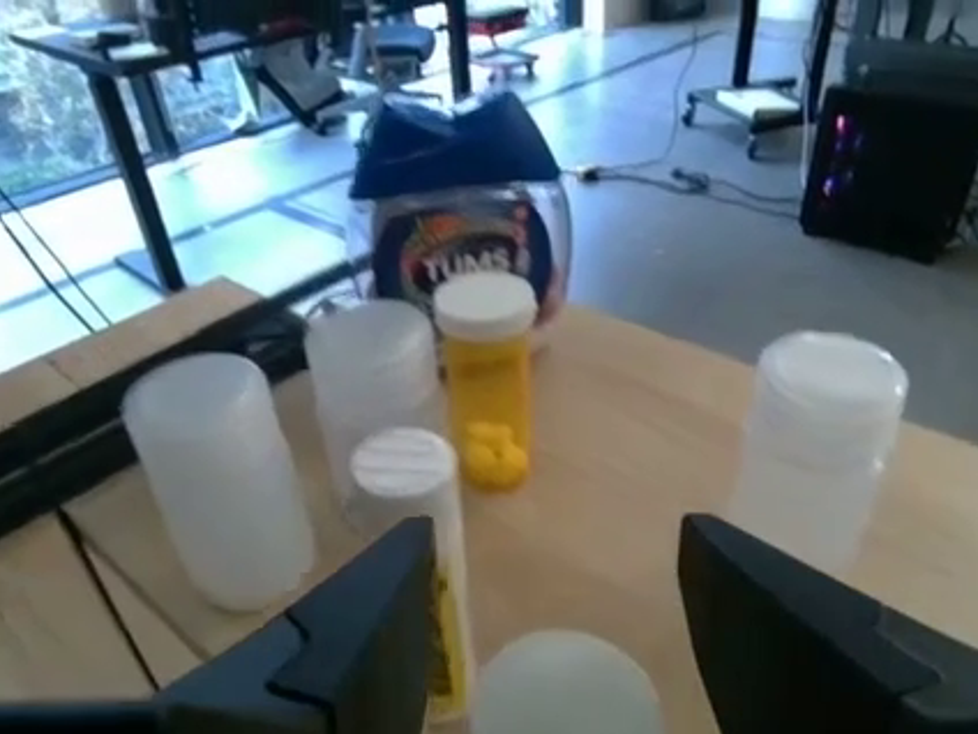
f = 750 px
Operator: In gripper-forward terms, how far away is the orange medicine bottle at [487, 298] from the tips in cm?
Robot: about 10.0 cm
Operator: In gripper-forward terms, how far away is the large blue-topped bottle at [455, 185] from the tips in cm?
Robot: about 14.9 cm
Operator: hmm, the large blue-topped bottle at [455, 185]... left of my hand or right?
Robot: left
Operator: Need the vertical delta between the gripper's pointing axis and the orange medicine bottle at [487, 298] in tool coordinates. Report lengths in cm.
Robot: up by 1.5 cm
Operator: What left-right shift would put the TCP in line with the orange medicine bottle at [487, 298] in cm?
Robot: left by 1.4 cm
